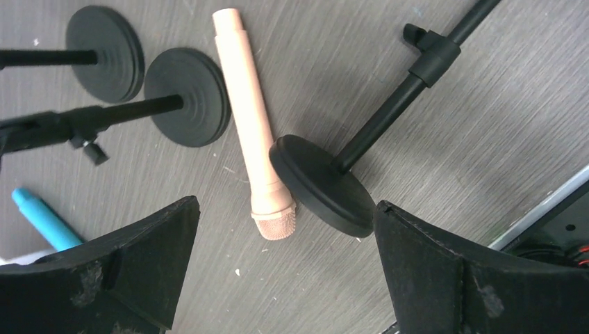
How far apart are the fingertips and the peach-beige microphone at (273, 203)? Round it.
0.16 m away.

